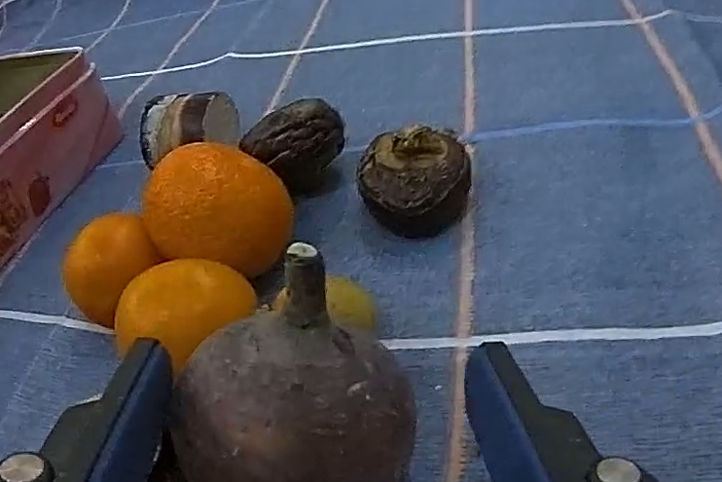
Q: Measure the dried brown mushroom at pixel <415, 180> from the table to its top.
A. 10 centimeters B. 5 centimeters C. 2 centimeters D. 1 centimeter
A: C. 2 centimeters
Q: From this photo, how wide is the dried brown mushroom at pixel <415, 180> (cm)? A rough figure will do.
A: 4 centimeters
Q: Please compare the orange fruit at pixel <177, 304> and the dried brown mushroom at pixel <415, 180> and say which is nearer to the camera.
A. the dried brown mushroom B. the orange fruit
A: B. the orange fruit
